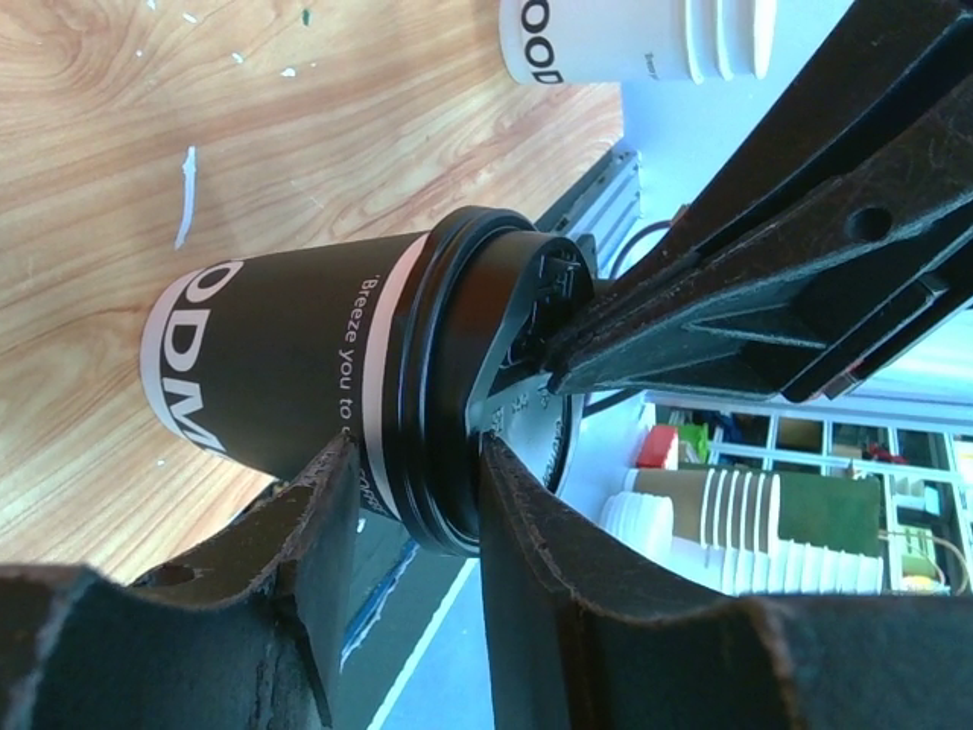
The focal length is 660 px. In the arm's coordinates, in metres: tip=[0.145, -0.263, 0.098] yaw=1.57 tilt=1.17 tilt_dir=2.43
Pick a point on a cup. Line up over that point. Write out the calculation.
Cup: pixel (587, 41)
Spot straight below the gripper: (267, 424)
Error right in the picture ≈ 0.260 m
Error up in the picture ≈ 0.181 m
Picture right, in the arm's axes = (cos(yaw), sin(yaw)) = (cos(1.57), sin(1.57)) = (0.001, 1.000)
Picture up, in the arm's axes = (-sin(yaw), cos(yaw)) = (-1.000, 0.001)
Move = error right × picture right + error up × picture up = 0.260 × (0.001, 1.000) + 0.181 × (-1.000, 0.001) = (-0.181, 0.260) m
Goal = tip + move = (0.145, -0.263) + (-0.181, 0.260) = (-0.036, -0.003) m
Distance to move = √((-0.181)² + 0.260²) = 0.317 m
Lined up already (within 0.02 m)? 0.317 ≥ 0.02, so no
